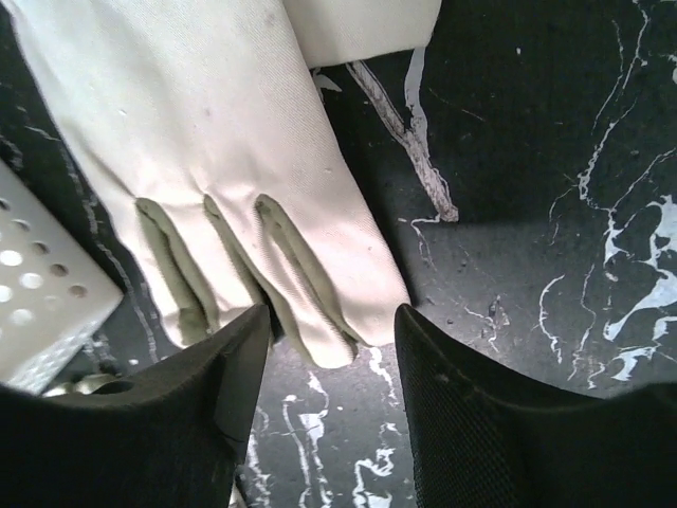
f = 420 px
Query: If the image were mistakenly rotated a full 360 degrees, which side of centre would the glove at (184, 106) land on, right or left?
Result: left
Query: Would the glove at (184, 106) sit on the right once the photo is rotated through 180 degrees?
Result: yes
